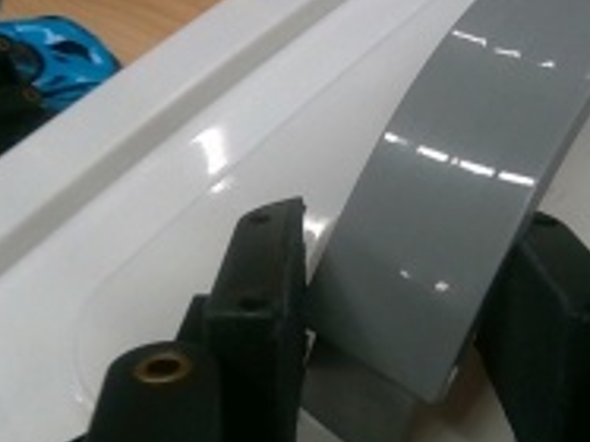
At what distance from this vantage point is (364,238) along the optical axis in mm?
88

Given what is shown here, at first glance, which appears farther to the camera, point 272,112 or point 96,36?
point 96,36

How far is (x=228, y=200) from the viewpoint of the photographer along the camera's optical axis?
0.443 feet

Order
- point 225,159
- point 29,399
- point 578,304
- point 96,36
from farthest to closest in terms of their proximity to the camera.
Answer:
point 96,36, point 225,159, point 29,399, point 578,304

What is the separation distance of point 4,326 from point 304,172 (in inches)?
2.40

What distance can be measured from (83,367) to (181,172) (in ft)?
0.150

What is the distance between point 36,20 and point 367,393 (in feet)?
0.957

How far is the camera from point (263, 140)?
146 mm

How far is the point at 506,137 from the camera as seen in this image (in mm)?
84

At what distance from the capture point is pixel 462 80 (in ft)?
0.290

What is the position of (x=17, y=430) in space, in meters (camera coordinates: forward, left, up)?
(0.102, 0.040, -0.031)

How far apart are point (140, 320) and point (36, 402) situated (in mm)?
21

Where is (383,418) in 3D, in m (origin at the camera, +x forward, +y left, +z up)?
(0.092, -0.012, -0.027)

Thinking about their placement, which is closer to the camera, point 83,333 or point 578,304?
point 578,304

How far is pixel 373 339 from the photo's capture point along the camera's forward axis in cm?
8.7

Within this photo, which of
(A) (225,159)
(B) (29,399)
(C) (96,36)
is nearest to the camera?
(B) (29,399)

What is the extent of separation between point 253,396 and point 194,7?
325 millimetres

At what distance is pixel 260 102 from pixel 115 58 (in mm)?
196

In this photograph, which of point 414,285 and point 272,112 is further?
point 272,112

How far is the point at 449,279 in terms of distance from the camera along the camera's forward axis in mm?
83

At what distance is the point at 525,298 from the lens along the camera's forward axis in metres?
0.077

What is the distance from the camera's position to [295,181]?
0.136 metres

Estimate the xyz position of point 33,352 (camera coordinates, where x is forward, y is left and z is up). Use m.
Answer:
(0.111, 0.041, -0.021)
